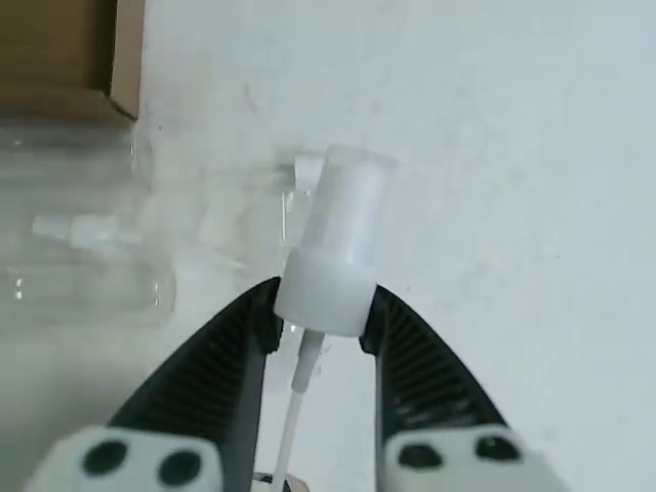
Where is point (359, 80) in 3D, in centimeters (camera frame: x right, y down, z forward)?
(1.5, -11.2, 31.2)

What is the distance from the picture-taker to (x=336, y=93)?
0.31m

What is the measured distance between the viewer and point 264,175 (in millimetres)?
299

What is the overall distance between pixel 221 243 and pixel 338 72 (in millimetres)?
138

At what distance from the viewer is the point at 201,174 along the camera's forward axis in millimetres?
296

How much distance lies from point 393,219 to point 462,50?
0.427 ft

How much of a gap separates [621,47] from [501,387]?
0.877ft

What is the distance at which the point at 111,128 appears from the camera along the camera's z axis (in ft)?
0.97

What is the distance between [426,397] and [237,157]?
237mm

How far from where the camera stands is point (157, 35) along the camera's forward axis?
29.7cm

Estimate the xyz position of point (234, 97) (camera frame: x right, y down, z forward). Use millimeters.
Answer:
(-67, -96, 299)

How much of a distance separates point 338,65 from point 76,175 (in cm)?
18.3

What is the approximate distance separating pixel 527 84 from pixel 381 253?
162 mm

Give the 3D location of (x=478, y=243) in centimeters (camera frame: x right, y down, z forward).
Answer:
(9.7, -0.2, 31.7)

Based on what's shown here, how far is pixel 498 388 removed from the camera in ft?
1.03

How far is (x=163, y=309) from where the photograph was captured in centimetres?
29.6

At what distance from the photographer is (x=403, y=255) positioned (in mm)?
310

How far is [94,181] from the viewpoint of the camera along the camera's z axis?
29.0 cm
